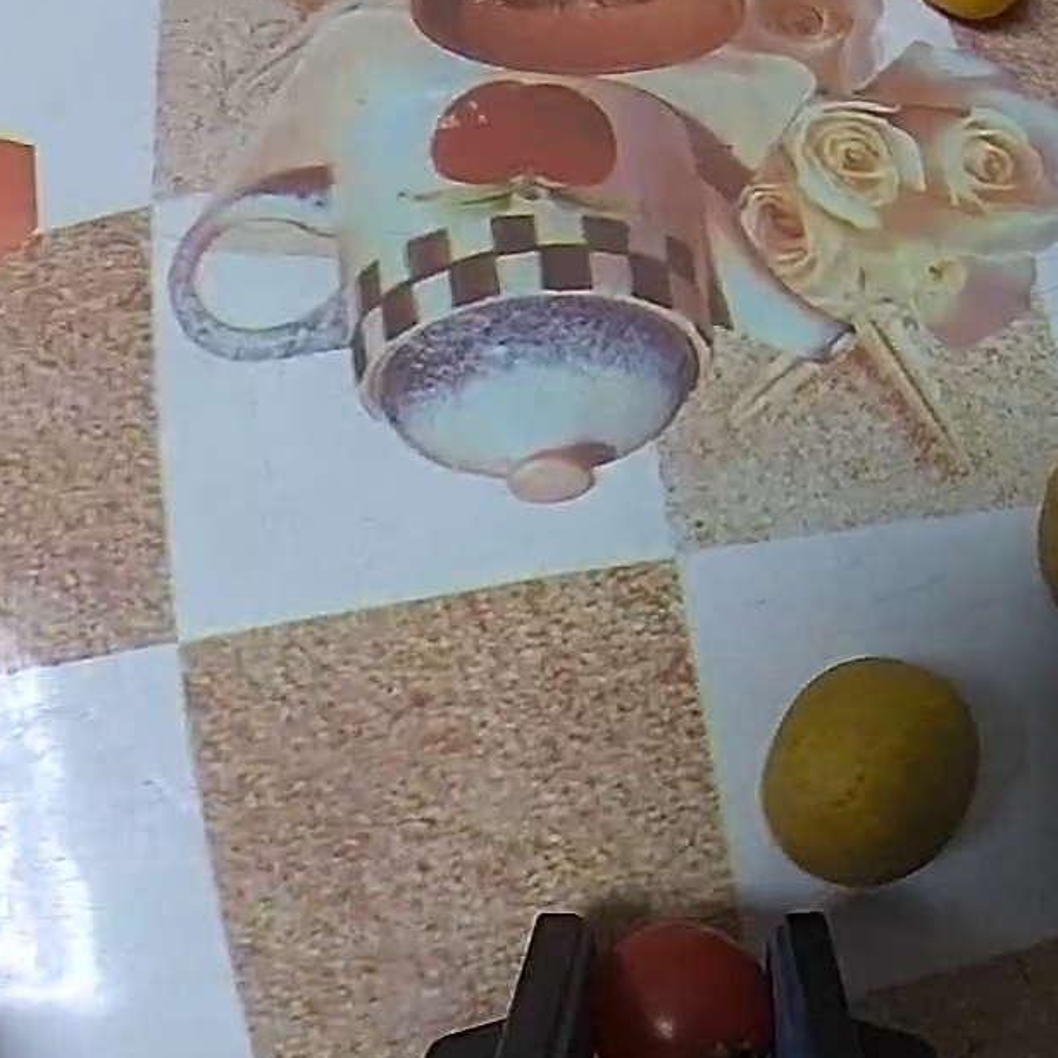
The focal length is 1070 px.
Q1. Camera-to-yellow-green round fruit at x=867, y=783 range? Round it.
A1. The distance from the camera to the yellow-green round fruit at x=867, y=783 is 12 cm.

Q2. Say the depth of the red cherry tomato at x=686, y=1022. Round it.
A2. Seen from the camera, the red cherry tomato at x=686, y=1022 lies at a depth of 11 cm.

